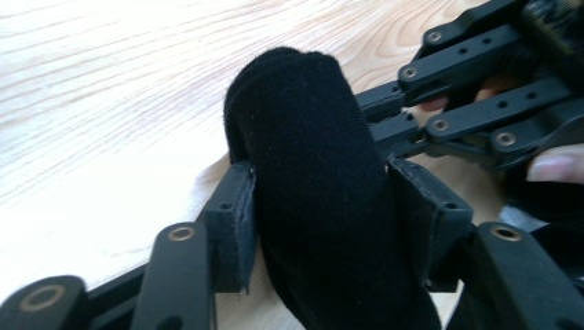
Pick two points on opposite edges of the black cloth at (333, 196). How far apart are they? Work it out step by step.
Actual span ~ 4.1 cm
Edges: (258, 223), (388, 177)
Span in the image = sqrt((388 - 258)**2 + (223 - 177)**2) = 138 px
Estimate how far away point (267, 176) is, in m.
0.085
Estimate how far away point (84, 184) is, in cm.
10.9
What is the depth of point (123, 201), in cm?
11.2
